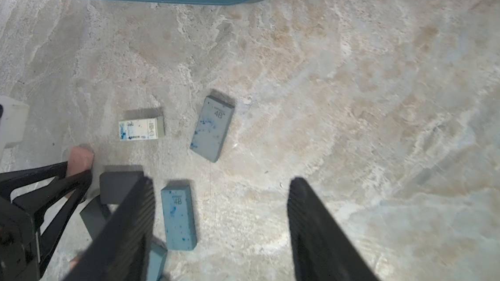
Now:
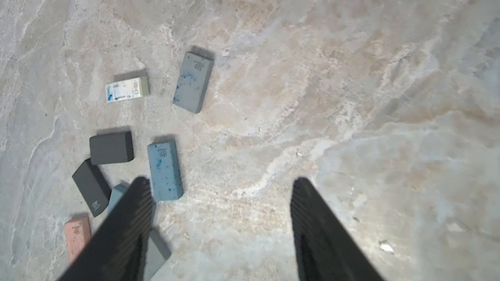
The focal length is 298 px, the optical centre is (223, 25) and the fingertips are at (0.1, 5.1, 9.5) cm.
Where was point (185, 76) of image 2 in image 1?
[204, 122]
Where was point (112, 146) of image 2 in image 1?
[123, 187]
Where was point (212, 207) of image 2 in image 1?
[227, 260]
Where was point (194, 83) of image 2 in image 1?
[213, 131]
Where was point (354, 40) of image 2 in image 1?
[386, 102]
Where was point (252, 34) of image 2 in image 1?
[277, 84]
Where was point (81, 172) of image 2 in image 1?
[89, 209]
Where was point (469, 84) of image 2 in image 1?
out of view
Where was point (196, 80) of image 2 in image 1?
[216, 128]
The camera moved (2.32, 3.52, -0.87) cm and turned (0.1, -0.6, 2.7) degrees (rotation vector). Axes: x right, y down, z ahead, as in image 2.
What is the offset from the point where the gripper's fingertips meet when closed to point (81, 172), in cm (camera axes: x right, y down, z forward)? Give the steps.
Match in image 1: (89, 209)
Lens distortion: small
Corrected for the turn = (89, 209) rotated by (-0.1, 0.6, -2.7) degrees = (101, 215)
Shift in y = 215 − 172 = 43 px
Pixels from centre = 215 − 25 = 190 px
Depth = (focal length × move down − pixels from centre × move ahead) ÷ shift = (298 × 3.52 − 190 × (-0.87)) ÷ 43 = (1048.96 − (-165.3)) ÷ 43 = 1214.26 ÷ 43 = 28.2 cm
Right of the camera ≈ -13.4 cm
Down from the camera ≈ 13.0 cm
From the fingertips = (right, down, depth) − fingertips = (-13.4, 13.0, 28.2) − (0.1, 5.1, 9.5) = (-13.5, 7.9, 18.7) cm
Between the fingers? no
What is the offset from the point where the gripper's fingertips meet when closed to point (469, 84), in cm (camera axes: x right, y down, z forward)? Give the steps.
Match in image 1: out of view, so can't triangulate
Depth by eye ≈ 18.8 cm
Right of the camera ≈ 15.6 cm
Down from the camera ≈ 3.5 cm
From the fingertips = (right, down, depth) − fingertips = (15.6, 3.5, 18.8) − (0.1, 5.1, 9.5) = (15.5, -1.6, 9.3) cm
Between the fingers? no
